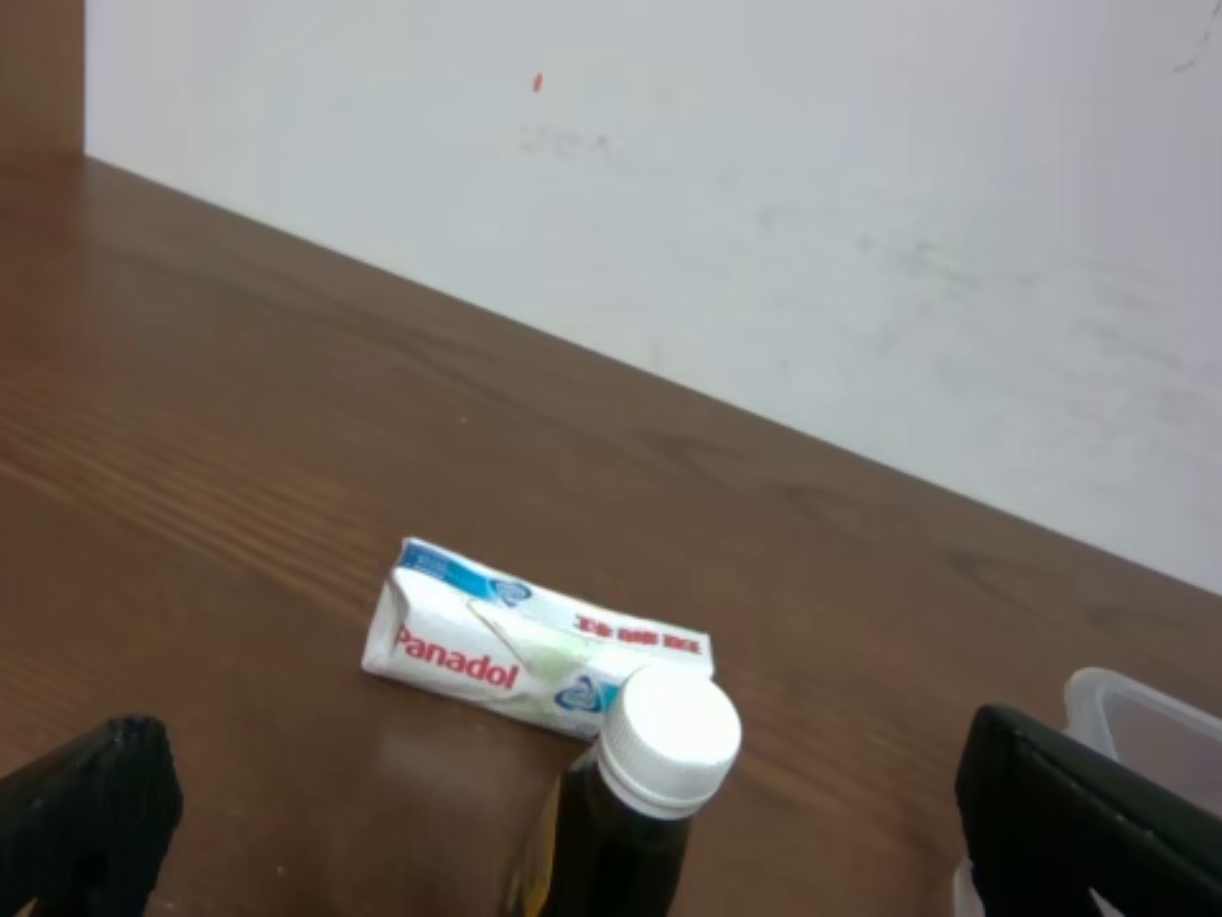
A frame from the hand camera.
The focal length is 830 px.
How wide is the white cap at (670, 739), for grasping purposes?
0.028 m.

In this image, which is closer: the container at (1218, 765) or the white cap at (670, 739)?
The white cap.

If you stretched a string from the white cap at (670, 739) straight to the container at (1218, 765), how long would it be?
0.206 m.

